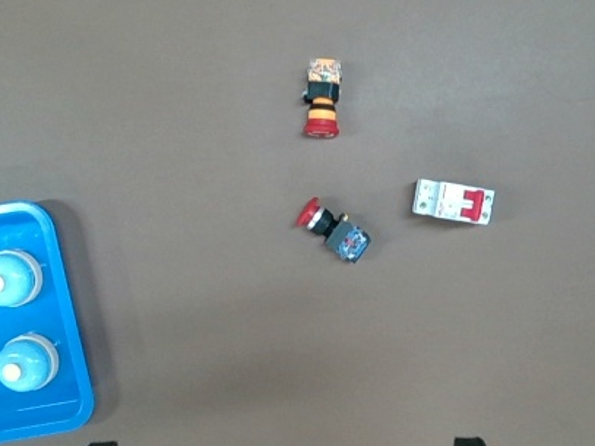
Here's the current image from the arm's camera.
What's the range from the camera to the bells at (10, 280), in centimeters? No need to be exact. Around 62 cm.
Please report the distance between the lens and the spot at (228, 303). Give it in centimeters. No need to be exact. Around 65 cm.
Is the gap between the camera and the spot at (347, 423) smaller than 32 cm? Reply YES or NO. NO.
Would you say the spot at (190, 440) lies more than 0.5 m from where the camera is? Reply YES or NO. YES.
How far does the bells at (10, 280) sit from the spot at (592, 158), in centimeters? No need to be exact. Around 65 cm.
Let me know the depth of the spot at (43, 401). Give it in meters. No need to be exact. Around 0.67 m.
